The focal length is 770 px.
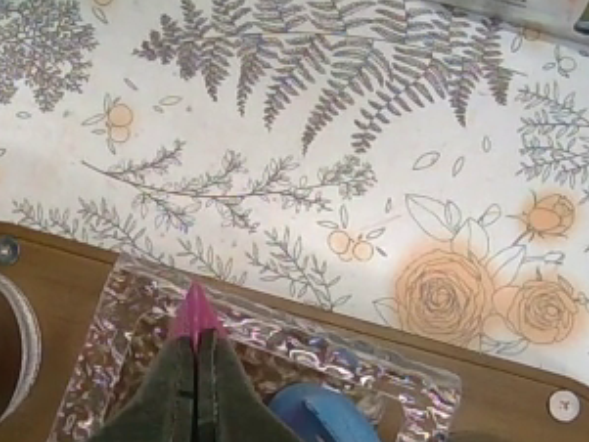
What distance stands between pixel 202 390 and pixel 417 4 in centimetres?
26.0

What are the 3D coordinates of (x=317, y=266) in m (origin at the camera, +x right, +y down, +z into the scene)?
(0.009, 0.019, 0.319)

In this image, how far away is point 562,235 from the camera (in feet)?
1.082

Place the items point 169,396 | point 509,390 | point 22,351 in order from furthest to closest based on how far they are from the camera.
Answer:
point 509,390, point 22,351, point 169,396

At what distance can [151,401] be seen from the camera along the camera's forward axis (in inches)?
4.16

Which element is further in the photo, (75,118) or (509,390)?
(75,118)

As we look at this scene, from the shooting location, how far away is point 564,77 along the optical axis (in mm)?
338

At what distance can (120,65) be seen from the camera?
1.057 feet

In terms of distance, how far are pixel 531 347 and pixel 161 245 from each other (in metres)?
0.157

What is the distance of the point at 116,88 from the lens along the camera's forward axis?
0.321 meters

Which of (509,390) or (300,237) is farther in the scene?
(300,237)

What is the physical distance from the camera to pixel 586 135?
0.336 m

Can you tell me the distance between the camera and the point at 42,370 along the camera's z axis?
0.914 ft

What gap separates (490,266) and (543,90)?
78mm

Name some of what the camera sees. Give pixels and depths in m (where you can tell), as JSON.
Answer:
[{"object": "clear textured dish", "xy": [118, 358]}, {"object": "blue toothpaste tube", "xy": [339, 437]}, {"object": "magenta-pink toothpaste tube", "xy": [198, 306]}, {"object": "dark-brown oval tray", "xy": [499, 411], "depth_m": 0.291}]

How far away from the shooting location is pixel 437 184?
328 millimetres

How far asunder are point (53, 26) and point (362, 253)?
162 millimetres

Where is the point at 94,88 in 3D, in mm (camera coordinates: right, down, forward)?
(-84, -56, 320)
